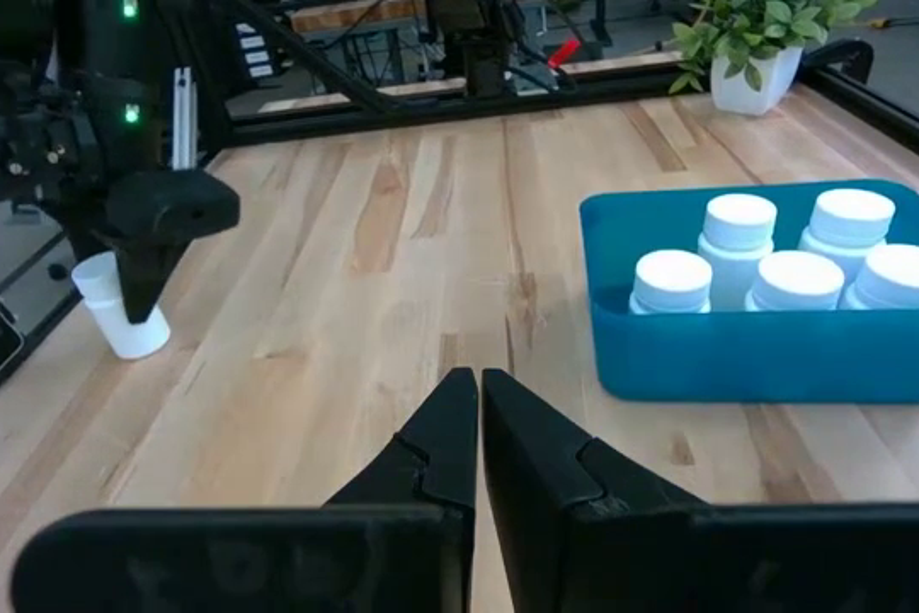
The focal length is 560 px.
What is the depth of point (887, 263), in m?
0.260
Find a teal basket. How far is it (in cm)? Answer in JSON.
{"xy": [804, 356], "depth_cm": 26.7}
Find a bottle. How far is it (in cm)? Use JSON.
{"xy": [800, 278], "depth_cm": 26.1}
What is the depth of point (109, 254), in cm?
38.6
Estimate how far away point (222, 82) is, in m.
0.722
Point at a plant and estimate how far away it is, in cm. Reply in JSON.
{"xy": [742, 31], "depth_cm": 52.2}
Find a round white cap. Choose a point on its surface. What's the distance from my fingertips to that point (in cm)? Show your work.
Where the fingertips would meet: at (490, 396), depth ≈ 10.9 cm
Round white cap: at (671, 286), depth ≈ 27.0 cm
Forward = object depth − fingertip depth = 27.0 − 10.9 = 16.1 cm
Right of the fingertips ≈ 10.4 cm
Down from the fingertips ≈ -2.6 cm
Distance = √(forward² + right² + down²) = √(16.1² + 10.4² + (-2.6)²) = 19.3 cm
